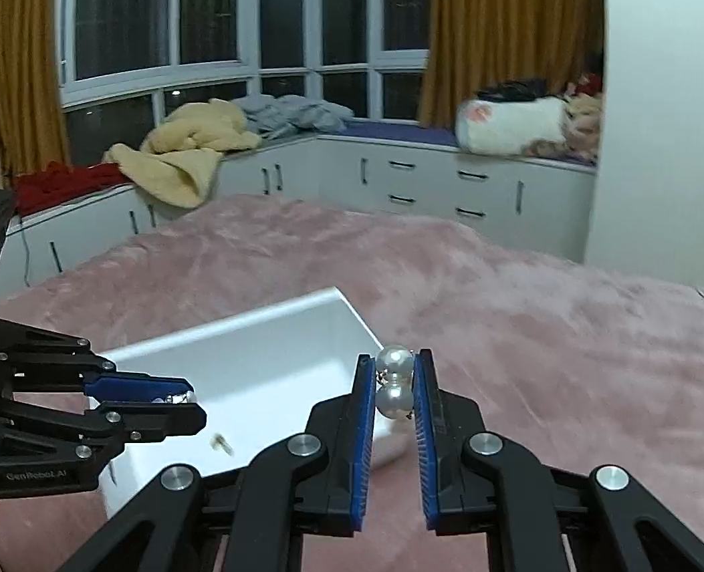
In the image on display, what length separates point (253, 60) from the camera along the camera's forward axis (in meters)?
2.26

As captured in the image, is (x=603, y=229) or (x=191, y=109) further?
(x=191, y=109)

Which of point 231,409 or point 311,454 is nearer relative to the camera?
point 311,454

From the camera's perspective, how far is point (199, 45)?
1.99 m

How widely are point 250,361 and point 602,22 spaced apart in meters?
2.05

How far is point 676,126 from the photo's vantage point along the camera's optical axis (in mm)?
823

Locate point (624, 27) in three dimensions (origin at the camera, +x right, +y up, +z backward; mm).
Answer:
(747, 724, -789)

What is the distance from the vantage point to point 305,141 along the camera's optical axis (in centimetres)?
203.6

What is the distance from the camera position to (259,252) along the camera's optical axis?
85.4cm

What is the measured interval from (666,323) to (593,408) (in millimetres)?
250

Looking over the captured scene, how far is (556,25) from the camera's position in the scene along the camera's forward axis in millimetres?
1462

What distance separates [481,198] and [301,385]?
56.02 inches

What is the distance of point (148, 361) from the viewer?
1.234 feet

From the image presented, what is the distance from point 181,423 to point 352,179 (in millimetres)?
1977

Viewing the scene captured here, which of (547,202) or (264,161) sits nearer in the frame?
(547,202)

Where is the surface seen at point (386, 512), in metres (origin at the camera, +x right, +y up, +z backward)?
(0.027, -0.213, -0.343)

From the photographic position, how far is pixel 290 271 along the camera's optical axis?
73.5 centimetres

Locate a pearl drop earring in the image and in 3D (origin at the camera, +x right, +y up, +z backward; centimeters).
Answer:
[395,384], at (1.2, -2.9, -11.6)
